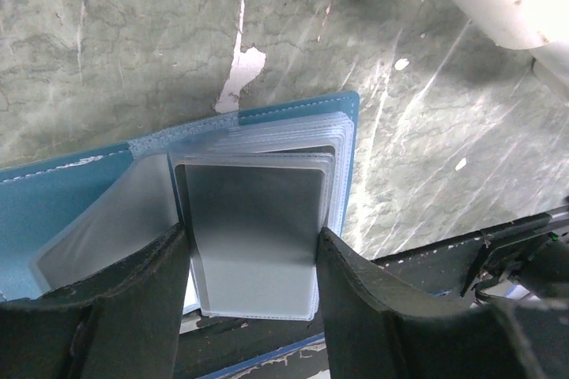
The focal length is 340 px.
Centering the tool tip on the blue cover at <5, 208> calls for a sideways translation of 8.4 centimeters left.
